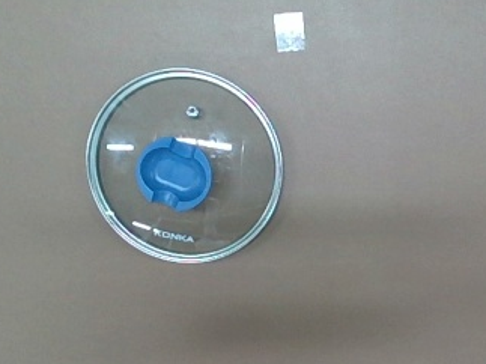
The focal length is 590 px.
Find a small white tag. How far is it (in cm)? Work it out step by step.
Position in the image: (294, 32)
Edge pixels: (289, 12), (289, 51)
Size in the image = 51 - 12 = 39 px
True size: about 3.2 cm
Depth = focal length * true size / size in the image = 590 * 3.2 / 39 = 48.4 cm
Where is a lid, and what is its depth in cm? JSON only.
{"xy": [184, 166], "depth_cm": 47.1}
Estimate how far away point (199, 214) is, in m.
0.53
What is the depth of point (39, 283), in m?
0.55
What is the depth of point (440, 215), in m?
0.54
